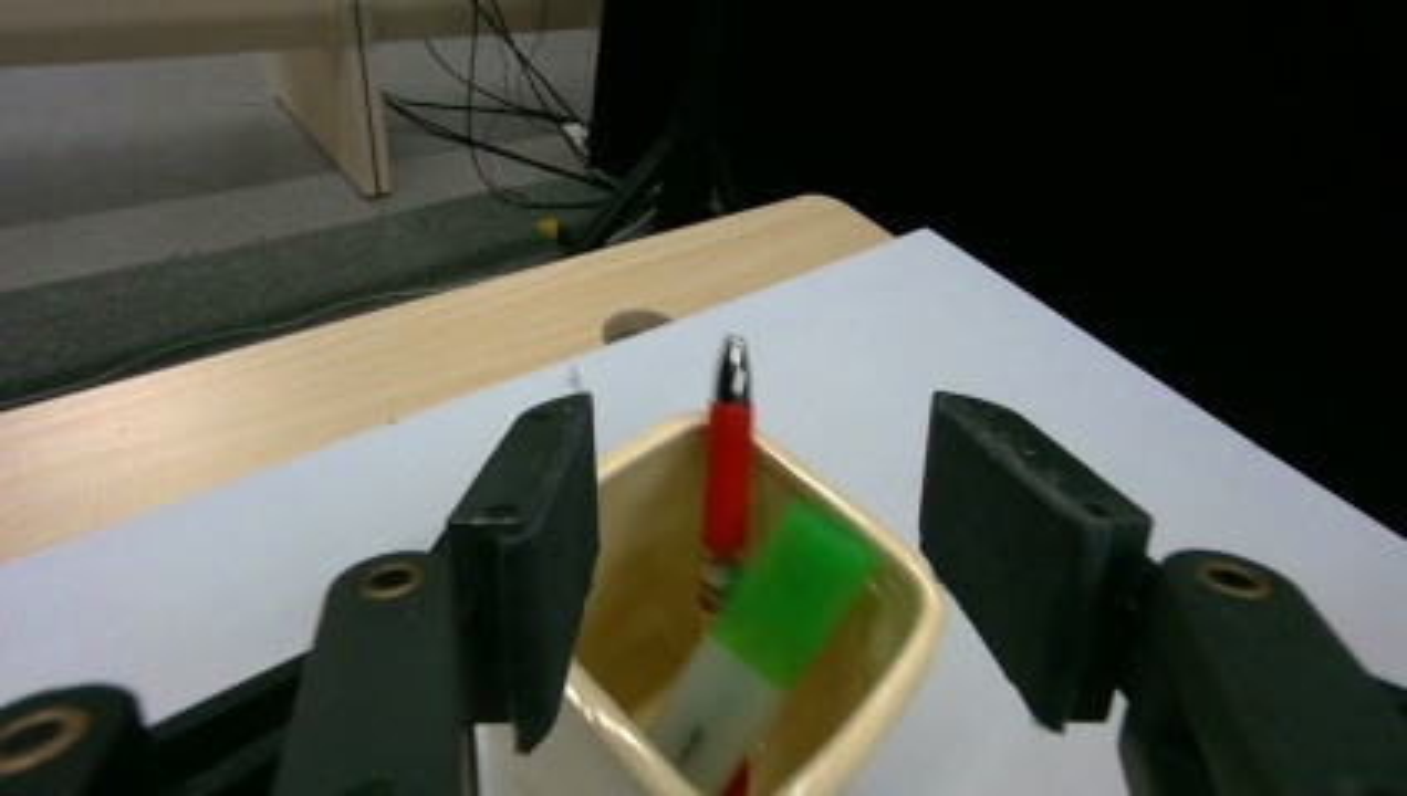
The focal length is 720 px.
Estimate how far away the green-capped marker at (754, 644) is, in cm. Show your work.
True size ≈ 2.2 cm
Edge pixels: (716, 618), (799, 674)
Apparent size = √((799 - 716)² + (674 - 618)²) = 100 px
Distance from the camera = focal length · true size / apparent size = 720 · 2.2 / 100 = 15.8 cm
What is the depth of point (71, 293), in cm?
127.8
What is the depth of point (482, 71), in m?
2.177
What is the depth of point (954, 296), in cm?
47.7
